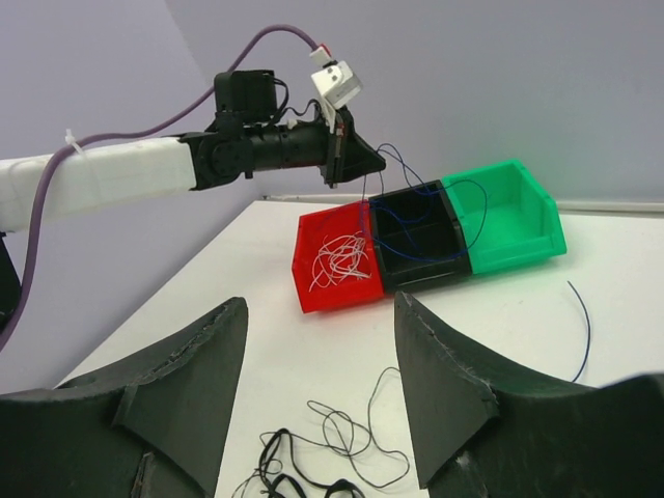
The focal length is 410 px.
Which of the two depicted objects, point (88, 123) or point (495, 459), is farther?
point (88, 123)

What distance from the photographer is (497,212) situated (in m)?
0.665

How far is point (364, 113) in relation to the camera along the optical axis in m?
0.746

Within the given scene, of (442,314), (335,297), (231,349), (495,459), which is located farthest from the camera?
(335,297)

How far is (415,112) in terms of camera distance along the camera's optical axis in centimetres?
69.3

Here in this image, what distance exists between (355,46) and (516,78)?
25.9 cm

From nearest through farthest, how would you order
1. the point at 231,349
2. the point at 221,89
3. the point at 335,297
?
the point at 231,349
the point at 221,89
the point at 335,297

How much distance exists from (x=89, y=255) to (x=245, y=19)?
51.0cm

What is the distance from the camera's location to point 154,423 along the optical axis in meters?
0.073

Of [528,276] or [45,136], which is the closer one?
[528,276]

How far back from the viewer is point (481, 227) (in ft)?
2.091

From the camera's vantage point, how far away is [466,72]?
605mm

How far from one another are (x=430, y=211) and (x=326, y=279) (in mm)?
207

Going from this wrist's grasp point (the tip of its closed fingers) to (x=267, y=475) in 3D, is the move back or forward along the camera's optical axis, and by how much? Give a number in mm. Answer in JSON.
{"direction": "forward", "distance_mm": 280}

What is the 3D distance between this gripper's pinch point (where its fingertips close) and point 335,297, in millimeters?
434

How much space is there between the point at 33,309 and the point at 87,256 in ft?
0.379

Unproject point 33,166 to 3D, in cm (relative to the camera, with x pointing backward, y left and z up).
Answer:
(-33.6, 24.9, 7.1)

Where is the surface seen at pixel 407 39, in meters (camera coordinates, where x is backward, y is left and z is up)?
(-0.619, -0.111, 0.322)

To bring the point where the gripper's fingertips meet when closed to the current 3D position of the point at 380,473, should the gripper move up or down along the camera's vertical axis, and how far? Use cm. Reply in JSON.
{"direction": "down", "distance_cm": 19.8}

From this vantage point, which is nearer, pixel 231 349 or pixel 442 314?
pixel 231 349

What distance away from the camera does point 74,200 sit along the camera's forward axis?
36.3 centimetres

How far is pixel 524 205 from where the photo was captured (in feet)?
2.106

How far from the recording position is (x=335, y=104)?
471 millimetres

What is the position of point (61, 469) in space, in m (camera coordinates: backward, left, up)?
(-0.054, 0.036, -0.029)

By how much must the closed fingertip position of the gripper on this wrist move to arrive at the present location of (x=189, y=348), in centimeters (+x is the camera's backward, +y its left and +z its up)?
(5.4, 2.8, -0.3)

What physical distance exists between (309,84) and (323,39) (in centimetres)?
8.8

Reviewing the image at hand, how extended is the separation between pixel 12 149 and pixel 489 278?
72.4cm
